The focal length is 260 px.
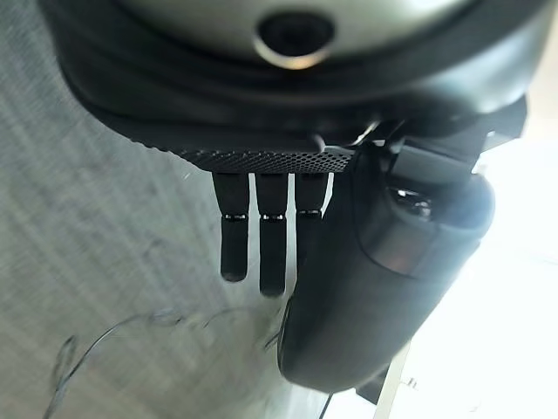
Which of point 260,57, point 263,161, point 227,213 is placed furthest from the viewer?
point 227,213

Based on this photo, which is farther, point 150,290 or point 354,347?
point 150,290

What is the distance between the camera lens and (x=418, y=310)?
6.3 centimetres

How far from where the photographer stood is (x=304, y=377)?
0.08 m

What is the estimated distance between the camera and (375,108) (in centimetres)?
4.9

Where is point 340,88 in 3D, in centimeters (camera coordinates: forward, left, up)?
(4.7, -0.9, 2.3)

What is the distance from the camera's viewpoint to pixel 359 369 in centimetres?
7.3

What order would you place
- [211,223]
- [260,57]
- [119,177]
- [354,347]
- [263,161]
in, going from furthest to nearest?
[211,223] > [119,177] > [263,161] > [354,347] > [260,57]

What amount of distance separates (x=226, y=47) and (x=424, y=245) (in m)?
0.05

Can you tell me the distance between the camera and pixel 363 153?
6.0cm

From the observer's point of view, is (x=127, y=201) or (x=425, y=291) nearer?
(x=425, y=291)

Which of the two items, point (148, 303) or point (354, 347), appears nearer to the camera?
point (354, 347)

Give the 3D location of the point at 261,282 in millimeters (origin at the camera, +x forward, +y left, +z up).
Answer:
(157, 17, -37)

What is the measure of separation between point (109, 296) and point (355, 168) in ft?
2.43

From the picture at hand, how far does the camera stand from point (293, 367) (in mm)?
82

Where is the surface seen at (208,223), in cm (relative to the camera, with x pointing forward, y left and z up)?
(80.5, 25.1, -0.9)

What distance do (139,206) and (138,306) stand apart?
266 mm

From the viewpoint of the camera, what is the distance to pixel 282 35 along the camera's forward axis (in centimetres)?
4.2

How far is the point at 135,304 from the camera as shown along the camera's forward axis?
2.228 ft

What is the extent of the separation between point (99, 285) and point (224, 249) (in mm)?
611

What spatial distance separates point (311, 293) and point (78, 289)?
27.37 inches

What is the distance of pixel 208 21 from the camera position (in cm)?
4.0

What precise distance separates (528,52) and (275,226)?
0.412 ft
